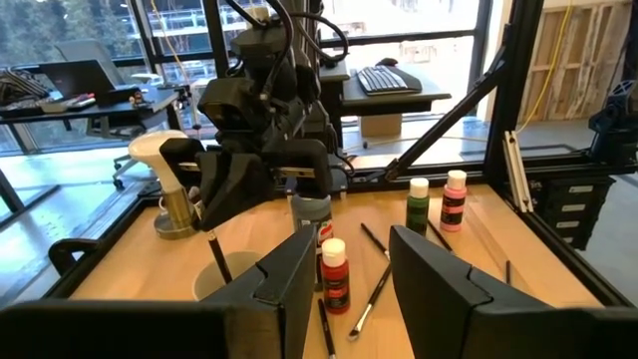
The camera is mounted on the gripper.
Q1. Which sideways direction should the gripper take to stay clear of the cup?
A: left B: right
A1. B

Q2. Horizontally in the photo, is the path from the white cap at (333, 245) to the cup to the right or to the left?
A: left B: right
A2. A

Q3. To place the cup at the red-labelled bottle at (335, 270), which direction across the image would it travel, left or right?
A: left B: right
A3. B

